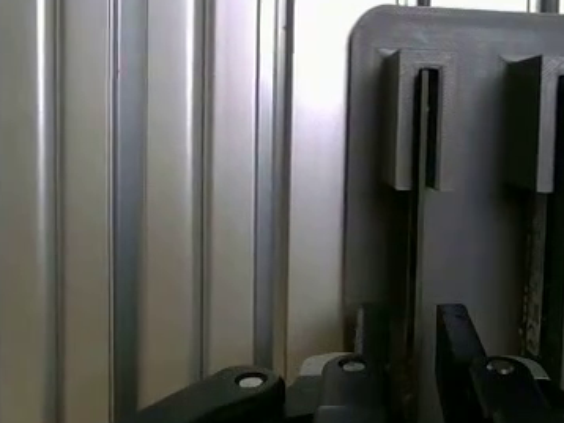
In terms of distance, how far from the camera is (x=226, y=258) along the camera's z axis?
0.186m

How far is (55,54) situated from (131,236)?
56mm

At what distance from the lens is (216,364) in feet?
0.619

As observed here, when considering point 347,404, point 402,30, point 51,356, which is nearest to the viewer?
point 347,404

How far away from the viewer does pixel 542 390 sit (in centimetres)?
10.8

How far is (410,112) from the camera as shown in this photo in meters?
0.150

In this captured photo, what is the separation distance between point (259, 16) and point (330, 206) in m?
0.059

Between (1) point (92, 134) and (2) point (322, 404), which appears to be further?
(1) point (92, 134)

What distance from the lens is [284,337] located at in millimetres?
187

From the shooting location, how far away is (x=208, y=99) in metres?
0.181

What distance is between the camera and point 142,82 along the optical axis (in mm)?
182

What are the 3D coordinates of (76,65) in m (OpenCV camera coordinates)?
(-0.058, -0.042, 0.181)

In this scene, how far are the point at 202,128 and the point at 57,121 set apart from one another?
0.133 feet

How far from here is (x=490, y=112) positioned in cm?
17.2

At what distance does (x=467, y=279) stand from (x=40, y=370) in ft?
0.411

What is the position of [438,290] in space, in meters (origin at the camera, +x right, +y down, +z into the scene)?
(0.045, 0.023, 0.177)

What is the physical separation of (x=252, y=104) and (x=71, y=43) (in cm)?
5.3

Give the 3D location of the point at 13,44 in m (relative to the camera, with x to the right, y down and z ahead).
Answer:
(-0.075, -0.047, 0.180)

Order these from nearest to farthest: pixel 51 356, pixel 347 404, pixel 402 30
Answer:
pixel 347 404 < pixel 402 30 < pixel 51 356

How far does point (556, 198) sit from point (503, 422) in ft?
0.267

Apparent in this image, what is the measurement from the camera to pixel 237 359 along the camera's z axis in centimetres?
18.8

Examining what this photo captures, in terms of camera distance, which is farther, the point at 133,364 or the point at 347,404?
the point at 133,364

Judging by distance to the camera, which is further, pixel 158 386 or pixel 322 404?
pixel 158 386
